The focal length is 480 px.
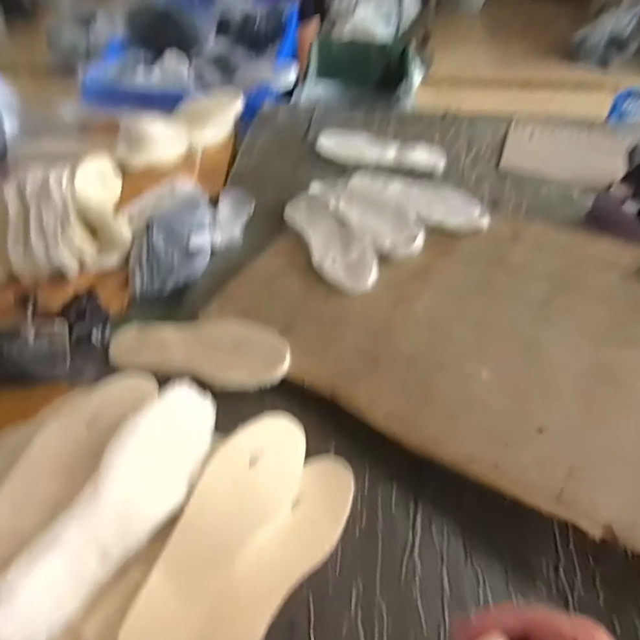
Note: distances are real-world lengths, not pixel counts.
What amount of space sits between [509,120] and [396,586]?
1.015 m

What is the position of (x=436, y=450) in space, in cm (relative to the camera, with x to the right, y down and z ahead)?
(13.9, 15.7, 57.0)

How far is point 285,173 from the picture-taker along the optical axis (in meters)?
0.987

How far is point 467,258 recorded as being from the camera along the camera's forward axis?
0.759m

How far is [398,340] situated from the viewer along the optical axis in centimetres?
67.6

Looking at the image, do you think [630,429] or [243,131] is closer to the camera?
[630,429]

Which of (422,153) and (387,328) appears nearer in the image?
(387,328)

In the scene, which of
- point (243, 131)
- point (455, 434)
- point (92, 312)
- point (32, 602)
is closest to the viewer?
point (32, 602)

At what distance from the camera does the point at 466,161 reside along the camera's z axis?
3.377 feet

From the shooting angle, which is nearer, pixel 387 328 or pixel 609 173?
pixel 387 328

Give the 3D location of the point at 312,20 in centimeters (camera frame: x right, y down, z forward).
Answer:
(-2.9, -117.0, 185.8)

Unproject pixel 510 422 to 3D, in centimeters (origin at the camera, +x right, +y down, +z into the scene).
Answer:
(22.9, 12.2, 57.0)

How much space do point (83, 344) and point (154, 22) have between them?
95.6 cm

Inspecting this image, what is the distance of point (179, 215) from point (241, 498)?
1.601 feet

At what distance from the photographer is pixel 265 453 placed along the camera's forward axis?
0.539 meters

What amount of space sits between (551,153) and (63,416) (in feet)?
3.544

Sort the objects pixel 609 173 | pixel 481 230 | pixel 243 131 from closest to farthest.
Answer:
pixel 481 230 → pixel 609 173 → pixel 243 131

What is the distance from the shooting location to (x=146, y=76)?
46.61 inches

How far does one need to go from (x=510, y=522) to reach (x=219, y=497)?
1.128 ft

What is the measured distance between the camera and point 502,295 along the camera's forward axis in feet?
2.330

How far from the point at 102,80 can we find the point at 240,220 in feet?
2.140

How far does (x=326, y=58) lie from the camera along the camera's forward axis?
161.3 cm

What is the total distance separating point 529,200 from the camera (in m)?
0.968
